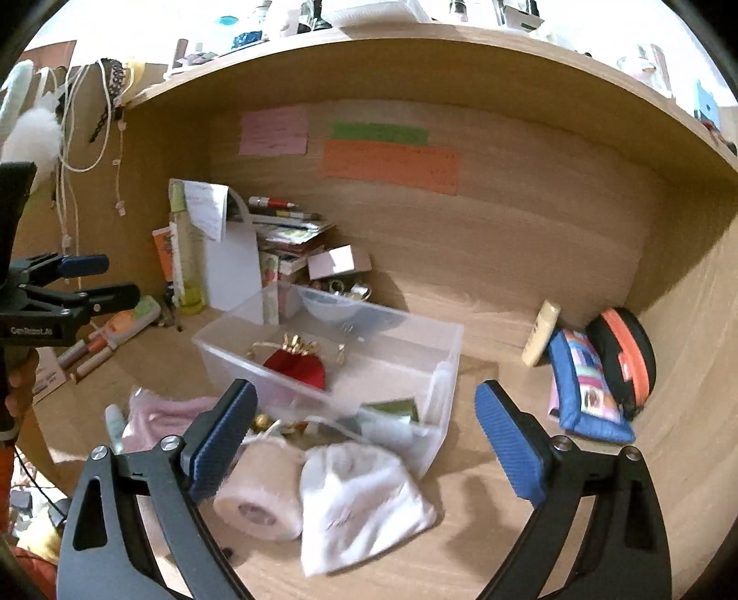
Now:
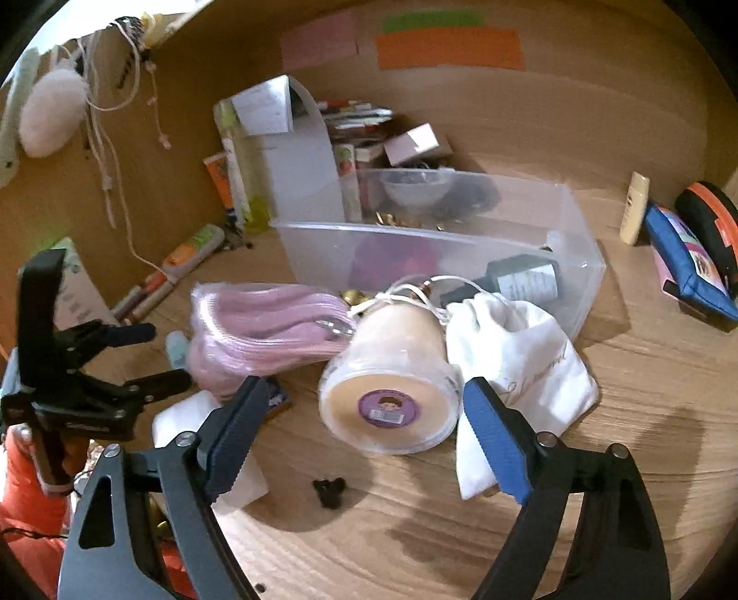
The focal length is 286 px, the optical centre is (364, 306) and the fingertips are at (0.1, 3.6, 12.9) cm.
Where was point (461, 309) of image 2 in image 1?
[315, 456]
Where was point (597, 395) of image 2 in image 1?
[434, 519]
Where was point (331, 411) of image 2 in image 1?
[221, 509]
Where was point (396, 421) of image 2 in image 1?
[261, 522]
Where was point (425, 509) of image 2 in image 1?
[283, 577]
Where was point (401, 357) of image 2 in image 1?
[264, 489]
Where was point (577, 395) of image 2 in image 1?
[408, 522]
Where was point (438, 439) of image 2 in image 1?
[291, 537]
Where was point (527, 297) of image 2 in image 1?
[385, 440]
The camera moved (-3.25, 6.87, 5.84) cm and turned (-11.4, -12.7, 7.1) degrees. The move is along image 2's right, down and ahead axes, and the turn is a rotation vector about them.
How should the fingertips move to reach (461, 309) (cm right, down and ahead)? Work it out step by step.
Same point in image 1: (315, 456)
Lens distortion: too large to triangulate
Depth by eye ~ 14.5 cm
Right of the camera ~ 5.1 cm
Down from the camera ~ 0.2 cm
Offset = (right, down, depth) - fingertips = (5.1, 0.2, 14.5) - (0.1, 3.6, 12.9) = (5.0, -3.4, 1.6) cm
Would the fingertips close on that exact spot? no
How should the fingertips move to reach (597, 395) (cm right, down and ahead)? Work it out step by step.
Same point in image 1: (434, 519)
Lens distortion: too large to triangulate
Depth by eye ~ 12.7 cm
Right of the camera ~ 14.5 cm
Down from the camera ~ 5.5 cm
Offset = (right, down, depth) - fingertips = (14.5, 5.5, 12.7) - (0.1, 3.6, 12.9) = (14.4, 1.9, -0.2) cm
Would the fingertips close on that exact spot? no
